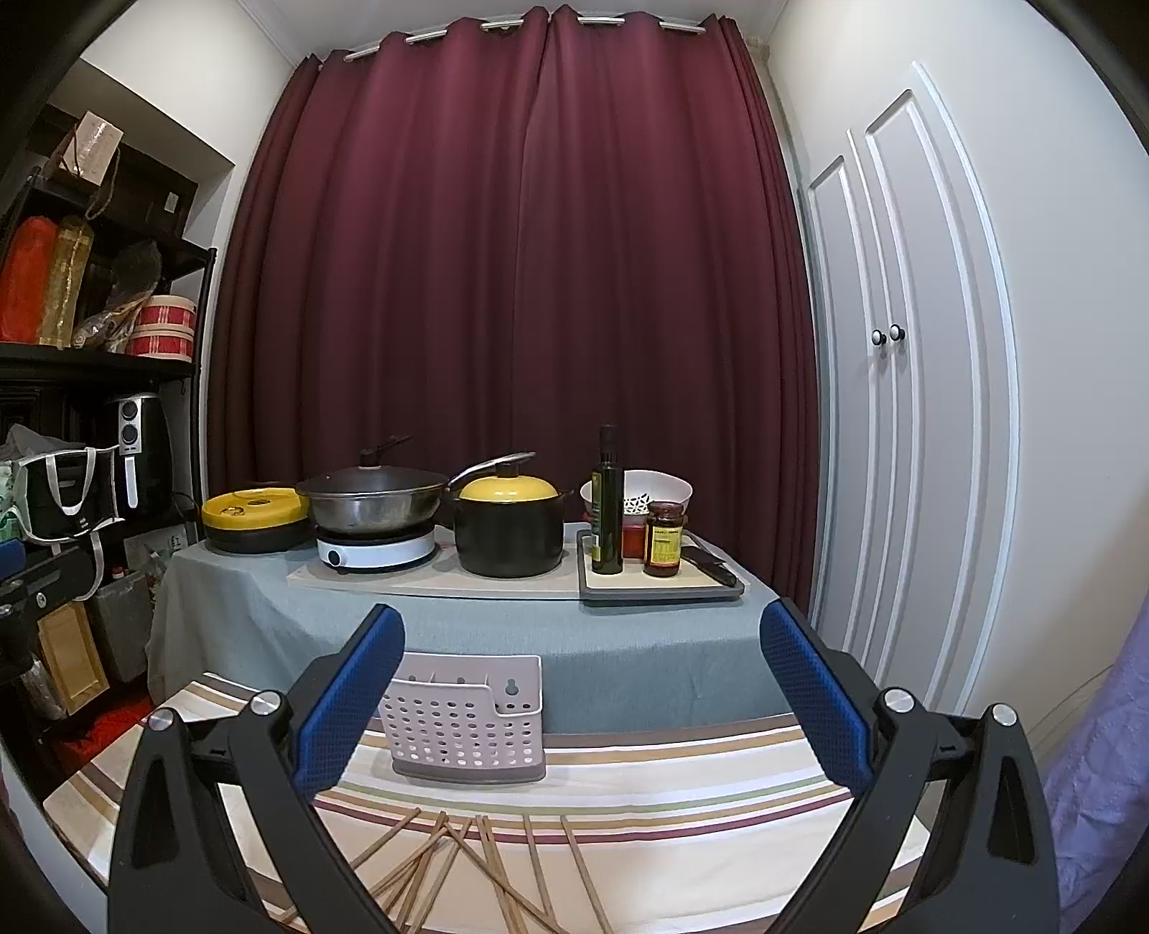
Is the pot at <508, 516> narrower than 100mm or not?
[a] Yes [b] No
b

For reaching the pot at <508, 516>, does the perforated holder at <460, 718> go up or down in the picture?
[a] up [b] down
a

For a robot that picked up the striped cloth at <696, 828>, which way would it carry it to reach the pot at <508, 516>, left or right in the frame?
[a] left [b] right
a

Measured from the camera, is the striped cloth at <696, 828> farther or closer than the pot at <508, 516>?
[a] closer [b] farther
a

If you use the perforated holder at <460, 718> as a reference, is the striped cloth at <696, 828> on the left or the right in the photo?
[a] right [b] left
a

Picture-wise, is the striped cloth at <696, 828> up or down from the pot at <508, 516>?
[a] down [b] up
a

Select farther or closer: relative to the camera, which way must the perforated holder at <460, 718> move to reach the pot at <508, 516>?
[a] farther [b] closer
a

